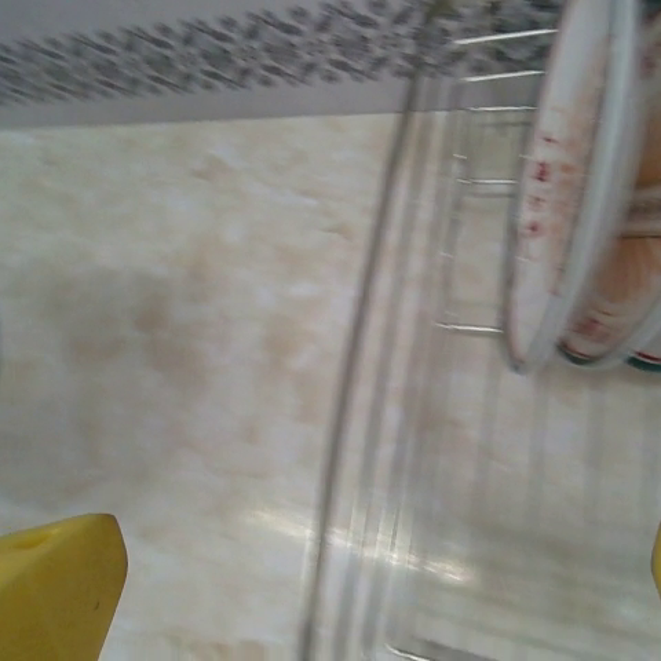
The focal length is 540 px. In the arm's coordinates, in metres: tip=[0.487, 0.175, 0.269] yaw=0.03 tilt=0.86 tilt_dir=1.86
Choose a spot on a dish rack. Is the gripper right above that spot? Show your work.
Dish rack: pixel (497, 499)
Spot straight below the gripper: (510, 544)
Error right in the picture ~ -0.006 m
Error up in the picture ~ 0.026 m
Picture right, in the arm's axes = (cos(yaw), sin(yaw)) = (cos(0.03), sin(0.03)) = (1.000, 0.030)
Picture up, in the arm's axes = (-sin(yaw), cos(yaw)) = (-0.030, 1.000)
Move = error right * picture right + error up * picture up = -0.006 * (1.000, 0.030) + 0.026 * (-0.030, 1.000) = (-0.007, 0.026) m
New position = tip + move = (0.487, 0.175) + (-0.007, 0.026) = (0.480, 0.201) m
Length of the move = sqrt((-0.007)**2 + 0.026**2) = 0.027 m
Lined up (within 0.02 m)? 0.027 >= 0.02, so no
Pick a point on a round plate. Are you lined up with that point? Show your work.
Round plate: pixel (592, 172)
Spot straight below the gripper: (510, 544)
Error right in the picture ~ 0.051 m
Error up in the picture ~ 0.114 m
Picture right, in the arm's axes = (cos(yaw), sin(yaw)) = (cos(0.03), sin(0.03)) = (1.000, 0.030)
Picture up, in the arm's axes = (-sin(yaw), cos(yaw)) = (-0.030, 1.000)
Move = error right * picture right + error up * picture up = 0.051 * (1.000, 0.030) + 0.114 * (-0.030, 1.000) = (0.048, 0.116) m
New position = tip + move = (0.487, 0.175) + (0.048, 0.116) = (0.535, 0.291) m
Length of the move = sqrt(0.048**2 + 0.116**2) = 0.126 m
Lined up (within 0.02 m)? 0.126 >= 0.02, so no
